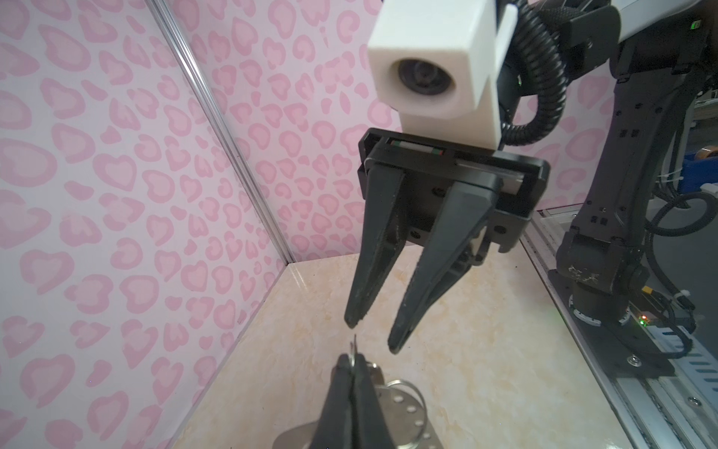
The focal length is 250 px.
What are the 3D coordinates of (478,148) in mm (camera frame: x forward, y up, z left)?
(131, 37, -68)

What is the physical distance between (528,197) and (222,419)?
0.618m

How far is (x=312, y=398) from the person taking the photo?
462mm

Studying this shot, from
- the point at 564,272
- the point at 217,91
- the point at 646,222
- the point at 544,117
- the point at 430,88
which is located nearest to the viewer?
the point at 430,88

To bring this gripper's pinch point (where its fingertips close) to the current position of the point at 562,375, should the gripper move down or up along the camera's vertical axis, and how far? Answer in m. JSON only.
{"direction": "down", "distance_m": 0.152}

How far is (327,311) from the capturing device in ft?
2.081

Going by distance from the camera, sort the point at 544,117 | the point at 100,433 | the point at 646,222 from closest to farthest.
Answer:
the point at 544,117 < the point at 646,222 < the point at 100,433

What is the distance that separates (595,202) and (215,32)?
86.8 centimetres

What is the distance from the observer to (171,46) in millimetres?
661

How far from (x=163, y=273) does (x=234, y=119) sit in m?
0.448

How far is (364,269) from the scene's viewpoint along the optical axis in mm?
127

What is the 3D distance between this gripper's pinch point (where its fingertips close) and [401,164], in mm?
96

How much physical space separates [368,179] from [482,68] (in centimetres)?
7.5

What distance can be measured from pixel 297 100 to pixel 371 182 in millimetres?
646

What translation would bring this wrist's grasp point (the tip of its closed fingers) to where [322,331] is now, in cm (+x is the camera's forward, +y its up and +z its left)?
(49.3, -18.3, 6.0)

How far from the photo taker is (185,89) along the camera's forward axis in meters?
0.685

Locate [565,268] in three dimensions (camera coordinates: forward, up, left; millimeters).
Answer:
(373, -62, -323)

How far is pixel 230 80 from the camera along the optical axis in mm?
703

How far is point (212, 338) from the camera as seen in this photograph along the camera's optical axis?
63.4 centimetres

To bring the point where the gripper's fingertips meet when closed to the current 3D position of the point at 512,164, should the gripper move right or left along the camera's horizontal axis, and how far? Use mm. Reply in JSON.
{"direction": "right", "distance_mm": 81}

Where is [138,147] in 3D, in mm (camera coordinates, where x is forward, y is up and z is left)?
(552, 158, 463)

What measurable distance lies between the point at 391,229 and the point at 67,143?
24.57 inches

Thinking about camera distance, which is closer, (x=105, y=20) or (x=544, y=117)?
(x=544, y=117)

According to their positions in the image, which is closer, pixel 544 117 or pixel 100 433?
pixel 544 117

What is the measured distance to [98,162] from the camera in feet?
1.590

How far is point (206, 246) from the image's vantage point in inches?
26.13
